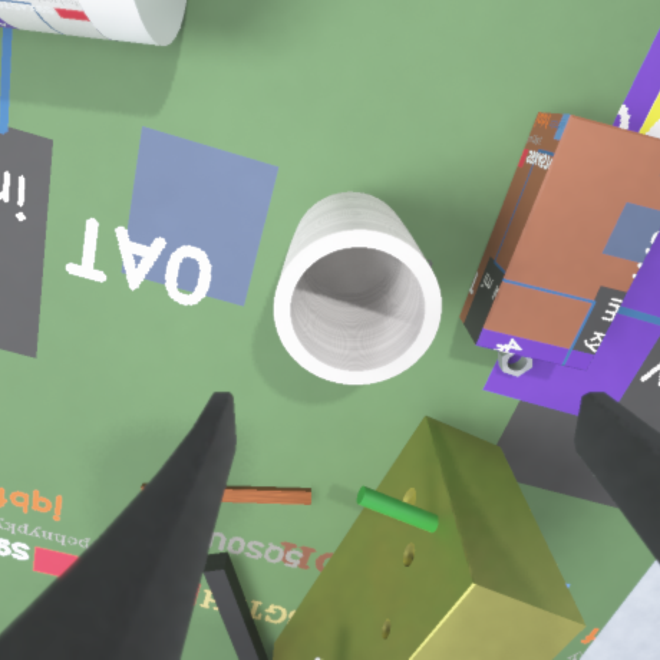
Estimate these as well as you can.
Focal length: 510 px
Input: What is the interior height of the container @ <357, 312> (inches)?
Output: 2.6 in
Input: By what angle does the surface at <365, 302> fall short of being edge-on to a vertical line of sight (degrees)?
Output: 2°
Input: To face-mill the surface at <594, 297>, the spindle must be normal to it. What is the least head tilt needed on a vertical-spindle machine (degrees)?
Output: 0°
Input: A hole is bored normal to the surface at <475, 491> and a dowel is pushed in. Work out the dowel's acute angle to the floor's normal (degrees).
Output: 90°
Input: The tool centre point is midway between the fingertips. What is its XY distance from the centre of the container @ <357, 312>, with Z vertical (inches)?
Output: 0.6 in
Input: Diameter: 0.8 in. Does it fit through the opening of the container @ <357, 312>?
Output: yes
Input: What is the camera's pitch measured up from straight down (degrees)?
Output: 25°
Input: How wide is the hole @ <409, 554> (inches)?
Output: 0.4 in
